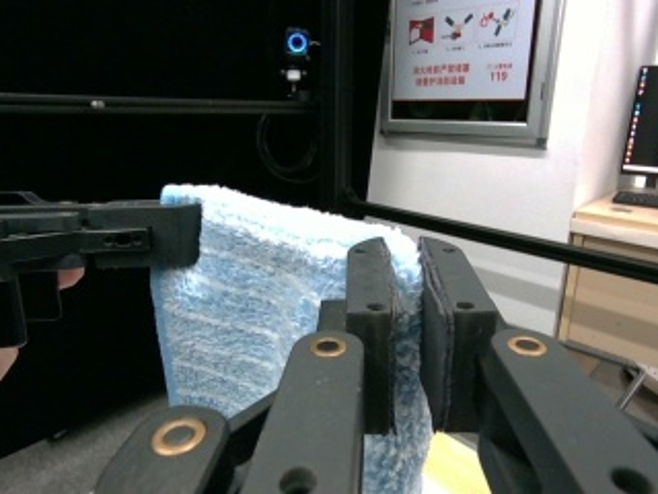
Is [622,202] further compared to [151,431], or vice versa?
[622,202]

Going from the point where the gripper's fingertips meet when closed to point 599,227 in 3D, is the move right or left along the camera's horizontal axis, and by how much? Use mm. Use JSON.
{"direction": "right", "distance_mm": 745}

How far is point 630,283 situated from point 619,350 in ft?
0.702

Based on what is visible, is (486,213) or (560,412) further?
(486,213)

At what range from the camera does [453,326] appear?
77 mm

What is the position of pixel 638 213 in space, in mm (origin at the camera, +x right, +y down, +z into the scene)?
(895, -99, 1220)

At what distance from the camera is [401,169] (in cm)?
167.6

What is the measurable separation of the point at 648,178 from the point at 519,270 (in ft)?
1.882

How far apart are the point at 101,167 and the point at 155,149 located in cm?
14.8

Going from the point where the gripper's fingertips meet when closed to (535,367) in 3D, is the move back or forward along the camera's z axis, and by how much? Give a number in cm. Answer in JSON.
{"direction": "back", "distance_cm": 4.9}

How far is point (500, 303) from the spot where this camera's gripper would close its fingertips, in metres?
1.504

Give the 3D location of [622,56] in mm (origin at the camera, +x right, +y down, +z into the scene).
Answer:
(880, -573, 1269)

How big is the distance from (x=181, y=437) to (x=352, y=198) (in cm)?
147.6

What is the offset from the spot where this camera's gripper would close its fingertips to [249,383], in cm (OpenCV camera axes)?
(-5.0, 5.0, 7.4)

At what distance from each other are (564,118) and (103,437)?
5.518 ft

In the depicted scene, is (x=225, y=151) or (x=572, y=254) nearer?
(x=572, y=254)

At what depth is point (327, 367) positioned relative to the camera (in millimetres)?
65

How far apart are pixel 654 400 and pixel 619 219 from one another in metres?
0.822

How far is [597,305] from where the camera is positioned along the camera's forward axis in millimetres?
1290

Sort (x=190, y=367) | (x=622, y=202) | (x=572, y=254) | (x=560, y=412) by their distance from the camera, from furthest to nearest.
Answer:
(x=622, y=202) → (x=572, y=254) → (x=190, y=367) → (x=560, y=412)

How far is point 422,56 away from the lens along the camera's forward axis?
1493 millimetres

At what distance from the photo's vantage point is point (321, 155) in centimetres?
151.5

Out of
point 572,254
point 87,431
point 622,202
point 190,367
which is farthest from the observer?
point 87,431

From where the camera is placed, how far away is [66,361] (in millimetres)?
1351

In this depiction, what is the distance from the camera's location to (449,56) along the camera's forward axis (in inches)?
55.96

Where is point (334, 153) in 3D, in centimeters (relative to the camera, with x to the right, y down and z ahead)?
(1.9, -30.8, 147.4)

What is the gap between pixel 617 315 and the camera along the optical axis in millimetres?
1254
